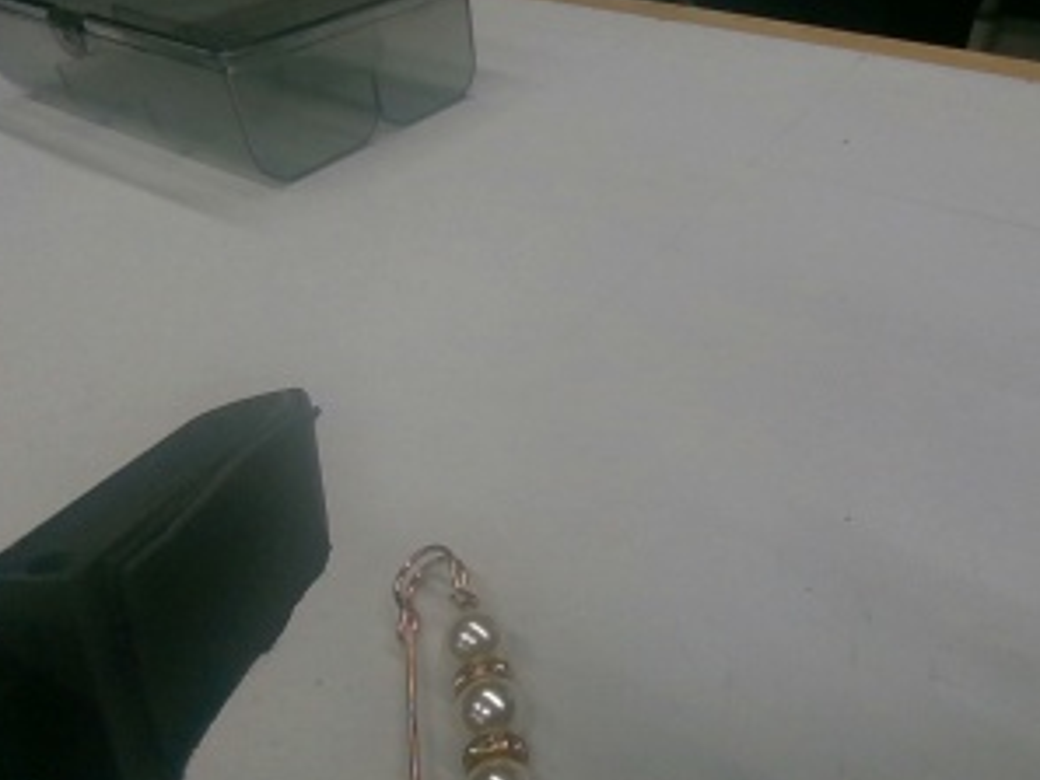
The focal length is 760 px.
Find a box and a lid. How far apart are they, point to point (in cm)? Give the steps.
Box: at (250, 68), depth ≈ 25.2 cm
Lid: at (218, 12), depth ≈ 27.6 cm
Gap in the image plane ≈ 3.9 cm
Depth gap = 27.6 − 25.2 = 2.4 cm
Straight-line distance = √(gap in the image plane² + depth gap²) = √(3.9² + 2.4²) = 4.6 cm
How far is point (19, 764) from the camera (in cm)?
5.1
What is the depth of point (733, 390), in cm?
19.7
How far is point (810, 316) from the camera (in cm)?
22.1
